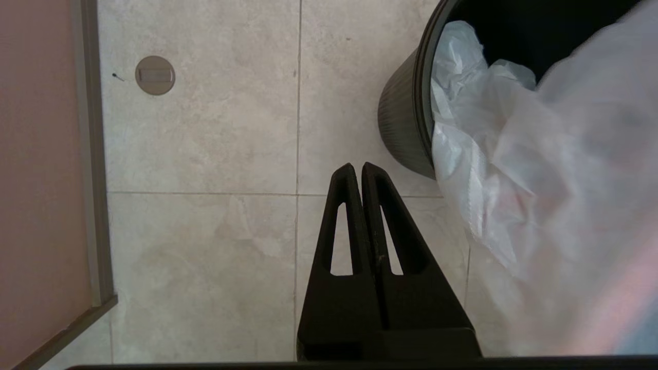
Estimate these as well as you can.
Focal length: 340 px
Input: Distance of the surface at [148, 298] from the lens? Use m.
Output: 0.552
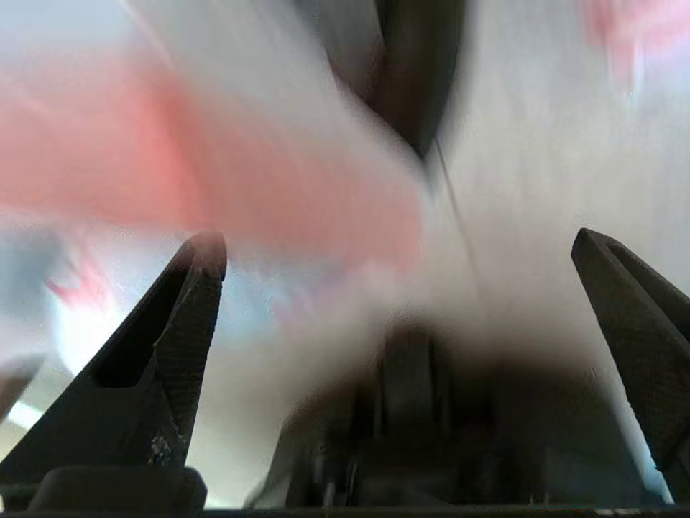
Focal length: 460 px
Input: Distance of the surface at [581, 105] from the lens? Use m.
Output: 0.385
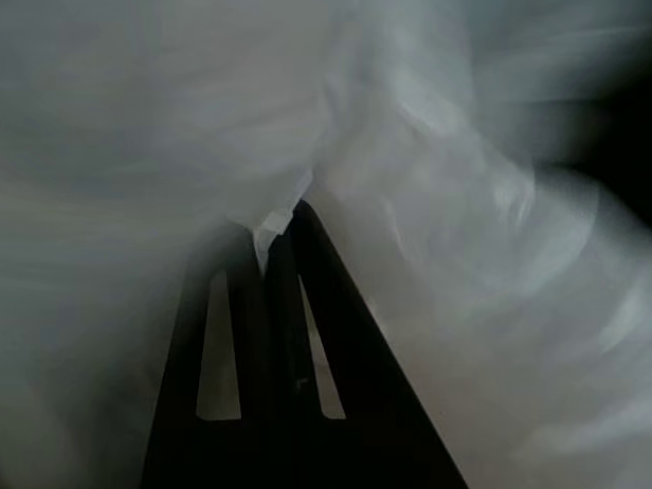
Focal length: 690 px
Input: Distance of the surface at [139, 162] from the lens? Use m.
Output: 0.134
